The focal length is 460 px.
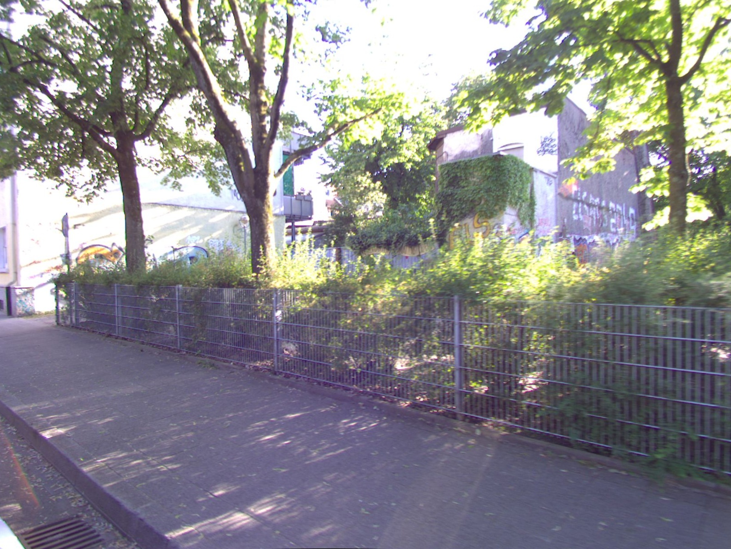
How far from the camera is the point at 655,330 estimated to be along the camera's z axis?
10.8 ft

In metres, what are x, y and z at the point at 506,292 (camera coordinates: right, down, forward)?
(1.26, 0.15, 4.21)

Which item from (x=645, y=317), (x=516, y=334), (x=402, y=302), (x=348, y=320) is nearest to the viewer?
(x=645, y=317)

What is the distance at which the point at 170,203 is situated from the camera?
1793cm

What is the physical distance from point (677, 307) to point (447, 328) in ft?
5.68

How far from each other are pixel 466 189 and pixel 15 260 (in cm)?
1518

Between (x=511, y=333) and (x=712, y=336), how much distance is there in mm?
1578

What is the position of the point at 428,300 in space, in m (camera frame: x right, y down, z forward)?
(0.59, 0.24, 4.40)

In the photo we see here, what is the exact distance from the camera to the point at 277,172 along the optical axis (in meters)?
7.04

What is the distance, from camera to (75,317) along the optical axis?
1046 centimetres

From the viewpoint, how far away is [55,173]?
1175cm

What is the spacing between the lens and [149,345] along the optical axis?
807 cm

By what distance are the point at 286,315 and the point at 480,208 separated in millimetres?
10913

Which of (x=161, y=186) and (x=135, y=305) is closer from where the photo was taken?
(x=135, y=305)

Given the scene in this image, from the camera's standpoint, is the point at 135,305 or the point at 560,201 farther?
the point at 560,201

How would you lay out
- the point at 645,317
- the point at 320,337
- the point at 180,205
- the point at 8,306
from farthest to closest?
the point at 180,205
the point at 8,306
the point at 320,337
the point at 645,317

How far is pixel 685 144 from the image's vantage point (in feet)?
23.8

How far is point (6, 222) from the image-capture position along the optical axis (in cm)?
1498

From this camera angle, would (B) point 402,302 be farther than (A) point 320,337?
No

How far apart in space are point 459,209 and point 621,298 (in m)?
12.4

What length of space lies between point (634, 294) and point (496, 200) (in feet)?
40.1

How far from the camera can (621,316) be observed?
365 cm

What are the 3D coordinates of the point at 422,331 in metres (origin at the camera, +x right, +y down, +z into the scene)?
(0.55, 0.54, 4.51)
